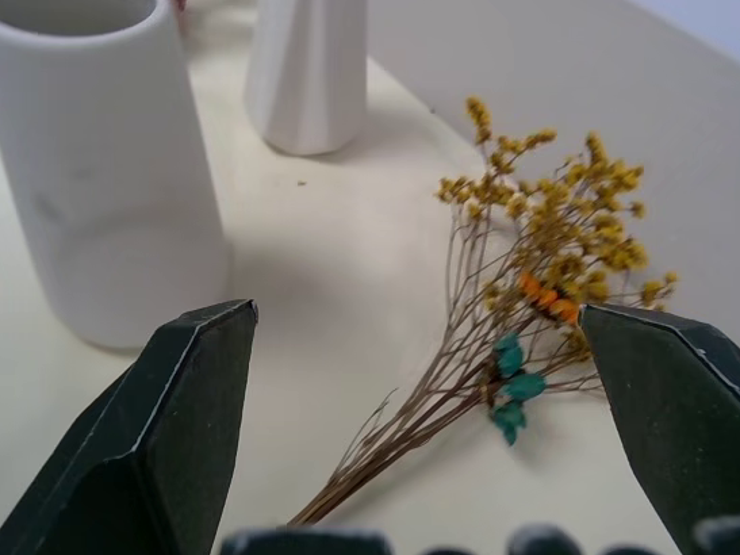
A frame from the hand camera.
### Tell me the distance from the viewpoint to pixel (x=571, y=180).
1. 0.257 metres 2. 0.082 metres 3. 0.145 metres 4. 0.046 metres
1. 0.257 metres

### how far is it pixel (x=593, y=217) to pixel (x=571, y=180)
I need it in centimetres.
2.2 centimetres

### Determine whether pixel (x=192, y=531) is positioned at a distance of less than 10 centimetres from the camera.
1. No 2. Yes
2. Yes

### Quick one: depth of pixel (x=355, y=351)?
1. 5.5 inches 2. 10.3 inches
2. 10.3 inches

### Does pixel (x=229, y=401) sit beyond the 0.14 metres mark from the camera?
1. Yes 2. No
2. No

